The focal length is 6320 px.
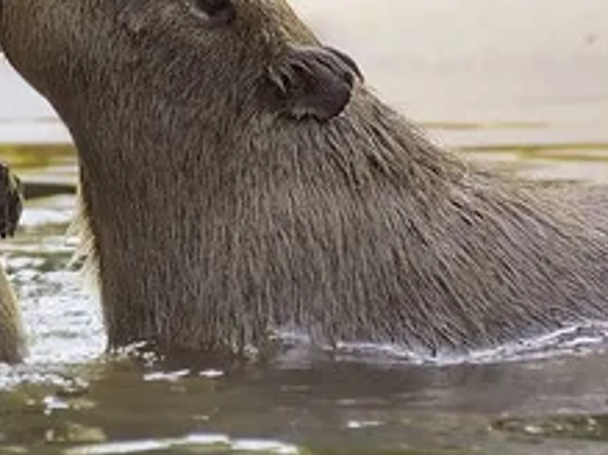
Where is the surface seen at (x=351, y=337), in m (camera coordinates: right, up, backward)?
(0.09, -0.21, -12.22)

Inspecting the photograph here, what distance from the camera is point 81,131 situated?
40.9 ft

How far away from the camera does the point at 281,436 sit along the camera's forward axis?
35.1 feet

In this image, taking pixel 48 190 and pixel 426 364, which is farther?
pixel 48 190

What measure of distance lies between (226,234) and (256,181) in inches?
4.8

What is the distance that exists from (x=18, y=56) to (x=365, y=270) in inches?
32.6

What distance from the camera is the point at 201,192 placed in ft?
40.5

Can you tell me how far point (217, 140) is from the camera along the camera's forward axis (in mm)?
12381

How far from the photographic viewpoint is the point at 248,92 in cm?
1240

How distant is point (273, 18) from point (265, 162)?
31 centimetres

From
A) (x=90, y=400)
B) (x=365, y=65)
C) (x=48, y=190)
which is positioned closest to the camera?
(x=90, y=400)

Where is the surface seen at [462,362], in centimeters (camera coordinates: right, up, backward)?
(30, -26, -1203)

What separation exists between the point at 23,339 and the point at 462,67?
8.31 m

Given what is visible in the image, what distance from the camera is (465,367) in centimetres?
1194

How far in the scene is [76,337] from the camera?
45.4 feet

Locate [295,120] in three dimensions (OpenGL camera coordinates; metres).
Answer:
(-0.02, 0.21, -12.29)

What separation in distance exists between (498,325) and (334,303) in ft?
1.06

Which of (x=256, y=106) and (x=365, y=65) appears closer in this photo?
(x=256, y=106)

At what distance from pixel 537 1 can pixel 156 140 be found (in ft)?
33.2

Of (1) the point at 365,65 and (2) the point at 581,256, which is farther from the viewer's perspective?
(1) the point at 365,65

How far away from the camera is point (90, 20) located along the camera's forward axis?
12330mm

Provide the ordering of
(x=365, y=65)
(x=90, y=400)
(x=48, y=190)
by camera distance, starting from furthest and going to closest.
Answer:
1. (x=365, y=65)
2. (x=48, y=190)
3. (x=90, y=400)

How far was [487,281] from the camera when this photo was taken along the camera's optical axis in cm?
1222
